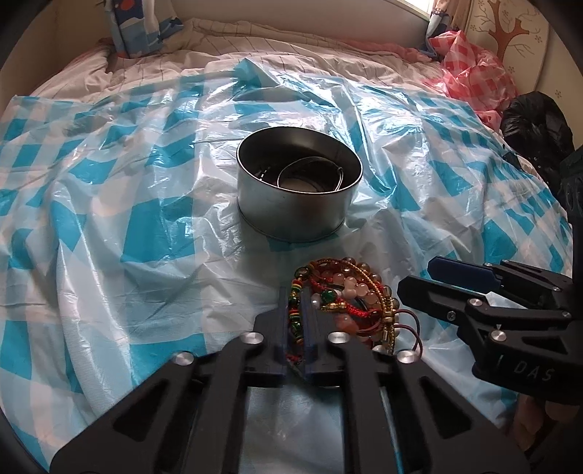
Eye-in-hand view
the spot at pixel 113,160 ↔ the spot at pixel 425,235 distance (cm)	34.7
the spot at pixel 290,222 ↔ the spot at pixel 197,109 distance (cm)	27.3
the spot at pixel 355,181 ↔ the spot at pixel 187,236 distance (cm)	12.3
the spot at pixel 113,160 distance to camera (cm)	19.8
farther object (the spot at pixel 143,267 | the spot at pixel 197,109)	spot at pixel 197,109
the spot at pixel 355,181 depth (from camera) (cm)	14.9
